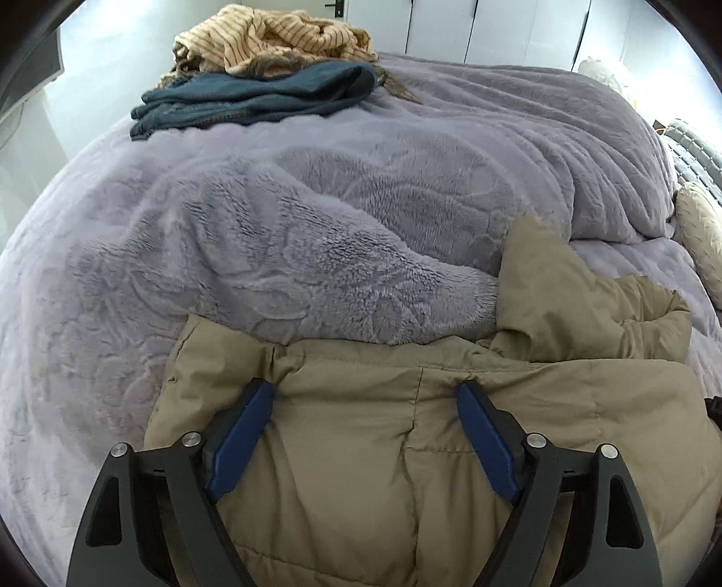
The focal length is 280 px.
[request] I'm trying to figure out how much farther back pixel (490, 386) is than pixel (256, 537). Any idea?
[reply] 0.031 metres
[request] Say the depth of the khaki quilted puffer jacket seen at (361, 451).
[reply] 0.089 metres
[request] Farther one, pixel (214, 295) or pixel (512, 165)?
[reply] pixel (512, 165)
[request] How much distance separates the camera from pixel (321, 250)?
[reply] 0.099 metres
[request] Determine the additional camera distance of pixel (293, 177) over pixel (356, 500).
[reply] 0.023 metres
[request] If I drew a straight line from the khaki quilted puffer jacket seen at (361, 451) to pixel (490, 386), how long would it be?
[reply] 0.054 metres
